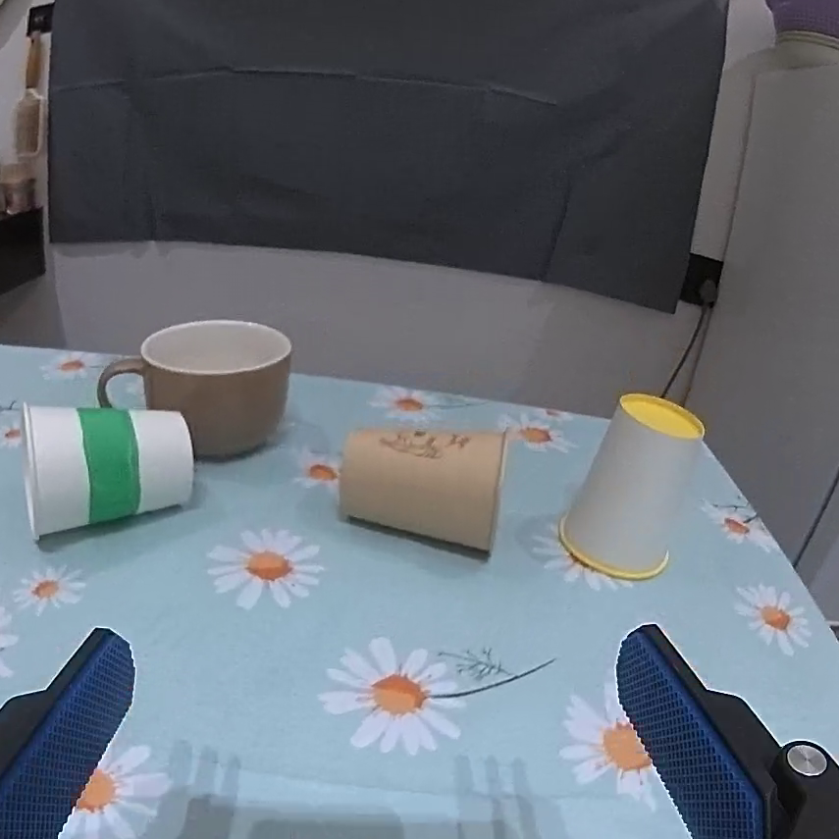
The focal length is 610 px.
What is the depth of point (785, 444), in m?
0.685
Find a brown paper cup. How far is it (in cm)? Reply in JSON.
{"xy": [424, 486], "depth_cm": 31.1}
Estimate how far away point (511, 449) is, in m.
0.448
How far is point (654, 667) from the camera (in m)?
0.093
